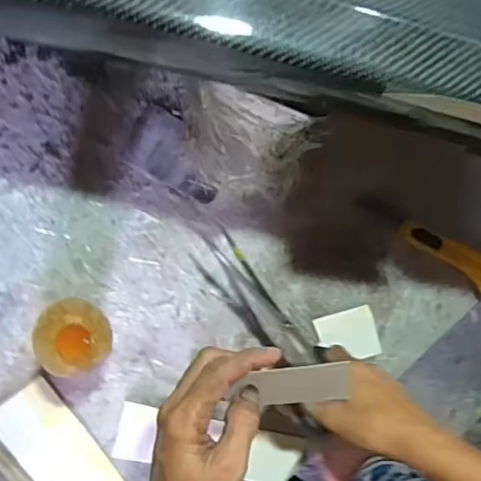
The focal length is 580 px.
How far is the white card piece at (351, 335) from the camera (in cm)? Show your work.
Endpoints: (318, 345), (377, 328)
Real size: about 7.0 cm
Apparent size = sqrt((377 - 318)^2 + (345 - 328)^2) = 61 px
Depth = focal length * real size / apparent size = 580 * 7.0 / 61 = 66.6 cm
